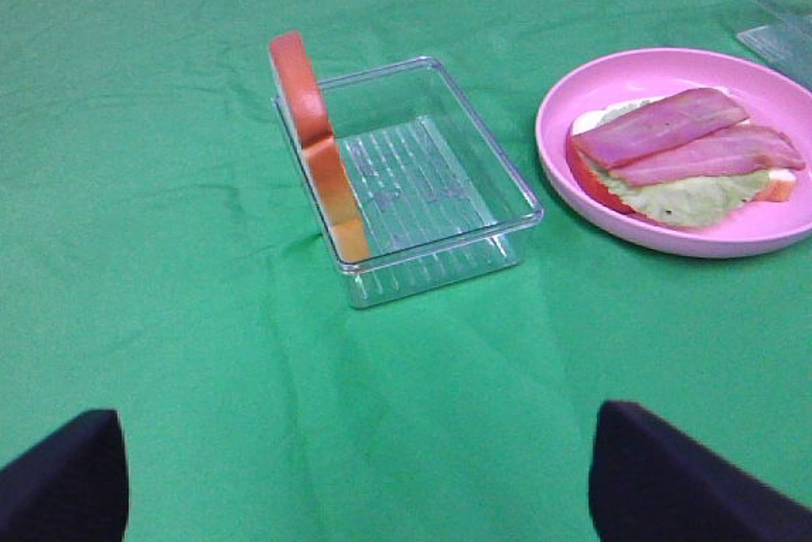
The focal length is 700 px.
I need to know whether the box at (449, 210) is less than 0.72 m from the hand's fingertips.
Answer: Yes.
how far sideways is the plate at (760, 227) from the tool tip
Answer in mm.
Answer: Right by 272 mm.
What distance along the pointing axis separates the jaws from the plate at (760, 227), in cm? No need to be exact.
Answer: Around 34 cm.
